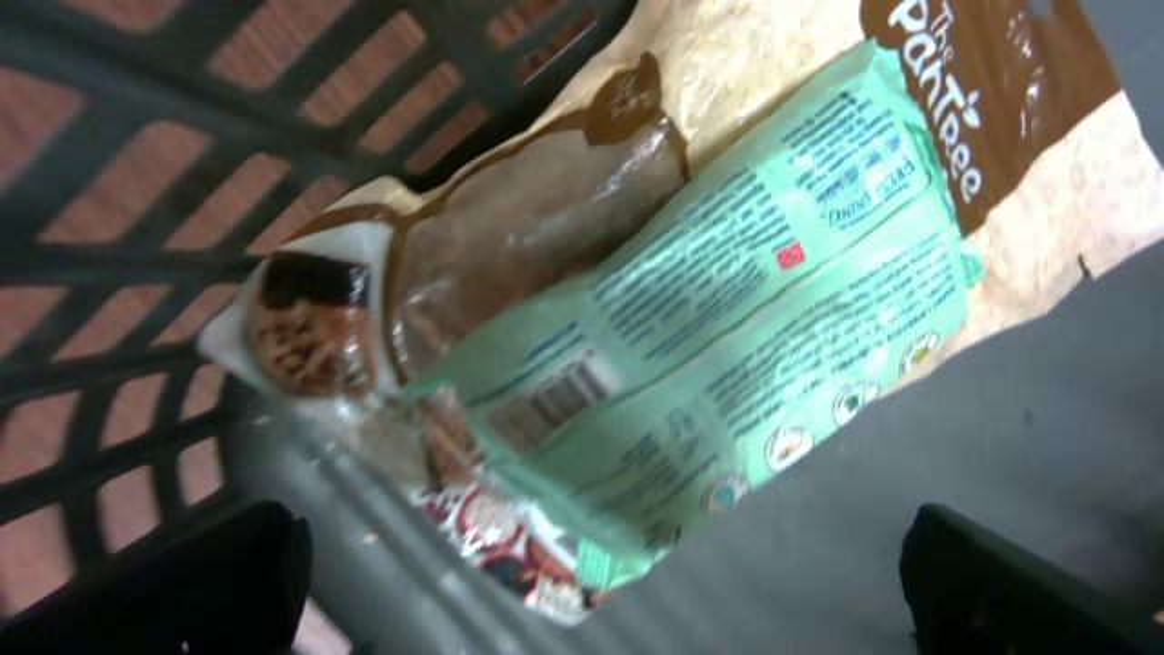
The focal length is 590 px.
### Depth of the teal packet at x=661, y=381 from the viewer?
12.6 cm.

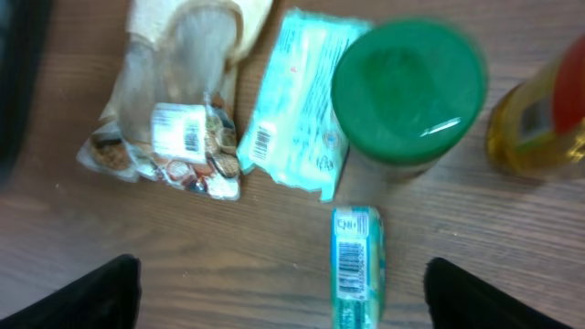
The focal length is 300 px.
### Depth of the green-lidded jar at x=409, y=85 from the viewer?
13.0 cm.

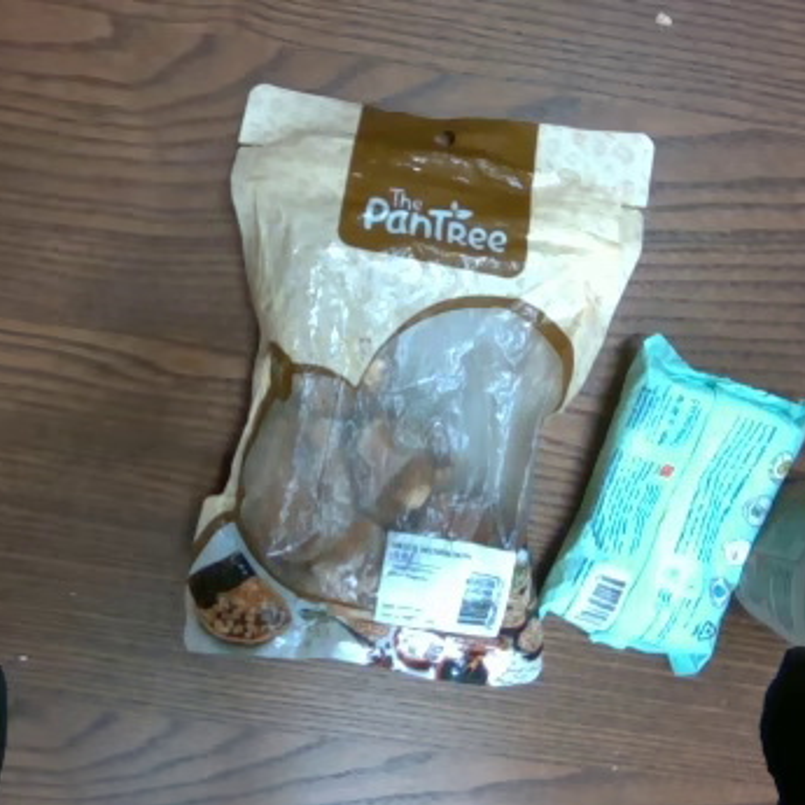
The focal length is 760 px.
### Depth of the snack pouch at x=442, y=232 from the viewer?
27.7 cm.

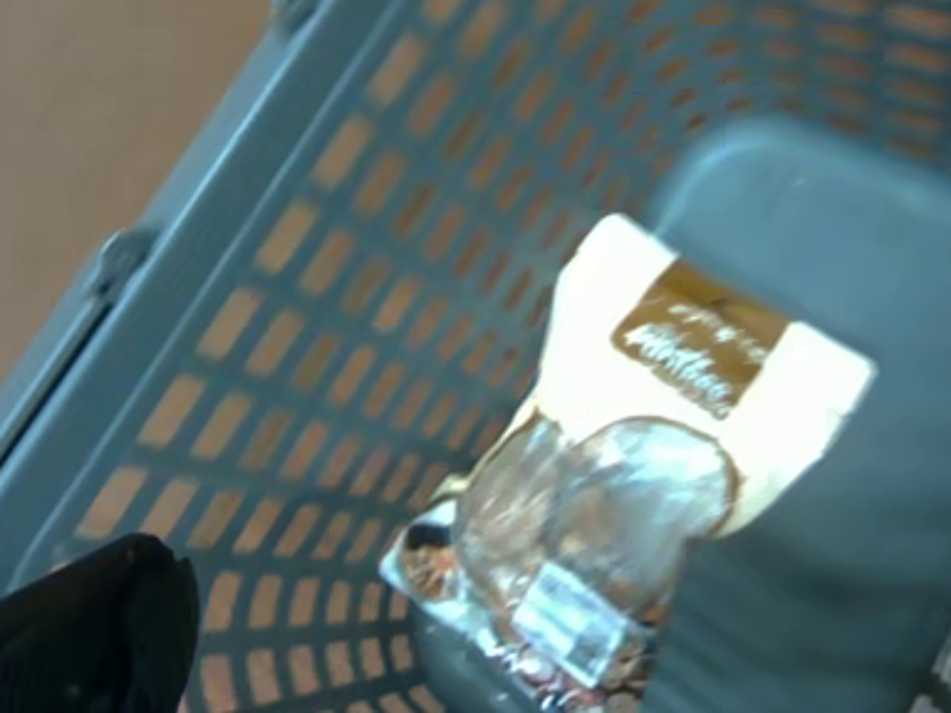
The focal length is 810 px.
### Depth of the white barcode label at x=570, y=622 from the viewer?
38.3 cm.

